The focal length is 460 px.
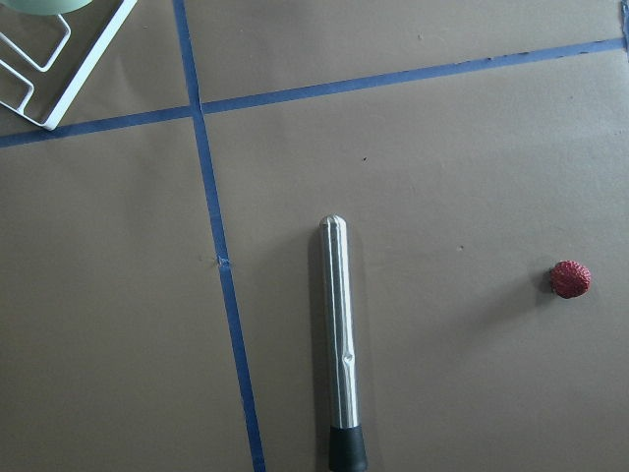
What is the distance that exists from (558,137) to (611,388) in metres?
0.229

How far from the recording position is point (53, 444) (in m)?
0.375

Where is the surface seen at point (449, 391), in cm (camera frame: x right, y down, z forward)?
(11.7, 13.3, 39.6)

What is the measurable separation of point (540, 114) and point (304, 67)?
0.217 metres

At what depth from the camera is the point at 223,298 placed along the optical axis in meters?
0.390

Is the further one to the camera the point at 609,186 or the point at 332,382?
the point at 609,186

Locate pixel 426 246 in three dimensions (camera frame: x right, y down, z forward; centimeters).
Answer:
(9.8, 0.7, 40.2)

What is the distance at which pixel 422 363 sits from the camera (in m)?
0.396

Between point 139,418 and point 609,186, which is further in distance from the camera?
point 609,186

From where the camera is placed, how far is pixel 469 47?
1.356 feet

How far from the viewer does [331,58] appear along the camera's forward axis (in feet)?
1.332

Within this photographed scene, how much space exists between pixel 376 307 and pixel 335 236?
7.2cm

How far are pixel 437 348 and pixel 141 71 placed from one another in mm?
352

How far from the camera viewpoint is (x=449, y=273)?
0.401m

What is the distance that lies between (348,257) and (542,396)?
210 millimetres

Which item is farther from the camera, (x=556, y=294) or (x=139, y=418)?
(x=556, y=294)

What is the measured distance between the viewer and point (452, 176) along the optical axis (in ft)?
1.332

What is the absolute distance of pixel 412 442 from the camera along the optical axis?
392 millimetres

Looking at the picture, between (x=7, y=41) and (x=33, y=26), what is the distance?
2.16 inches

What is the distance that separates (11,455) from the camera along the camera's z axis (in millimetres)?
372

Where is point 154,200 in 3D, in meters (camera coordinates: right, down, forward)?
(-0.137, -0.033, 0.391)
